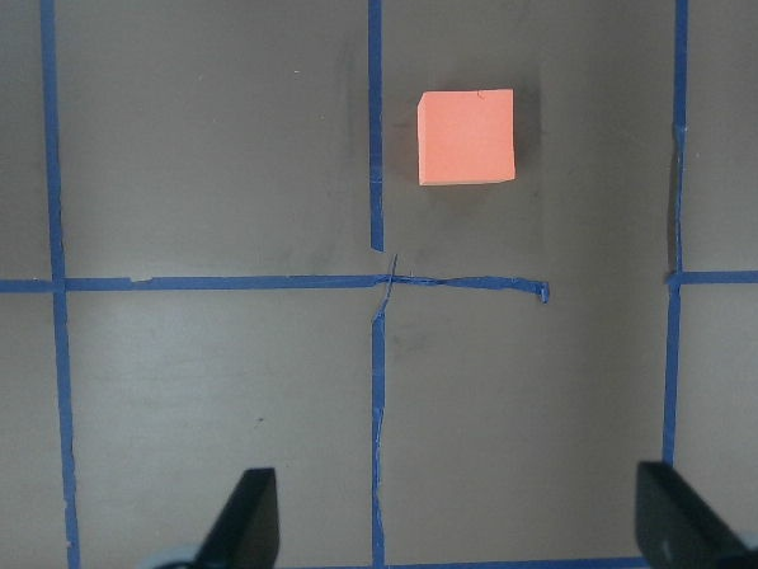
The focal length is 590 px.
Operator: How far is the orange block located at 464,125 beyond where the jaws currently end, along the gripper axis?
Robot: 252 millimetres forward.
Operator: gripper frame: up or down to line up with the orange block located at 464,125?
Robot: Move up.
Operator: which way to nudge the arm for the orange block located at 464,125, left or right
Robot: Pretty sure it's right.
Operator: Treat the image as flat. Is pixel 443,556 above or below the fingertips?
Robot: Pixel 443,556 appears below the fingertips in the image.
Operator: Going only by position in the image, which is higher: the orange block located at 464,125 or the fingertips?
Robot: The orange block located at 464,125 is higher in the image.
